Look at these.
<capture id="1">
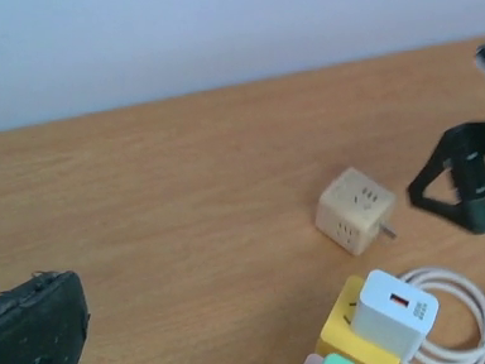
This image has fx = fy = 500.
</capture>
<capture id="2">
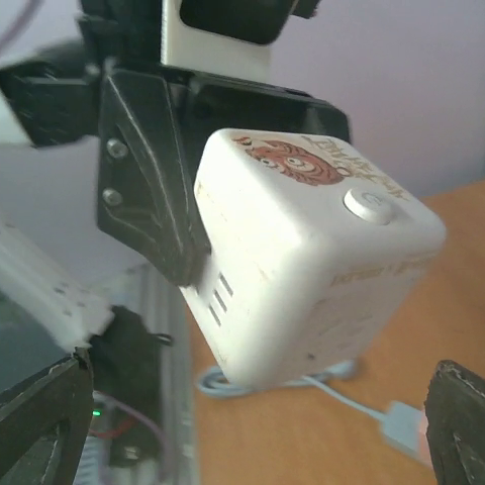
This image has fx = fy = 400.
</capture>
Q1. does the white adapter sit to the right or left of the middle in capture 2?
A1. right

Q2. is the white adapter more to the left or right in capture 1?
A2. right

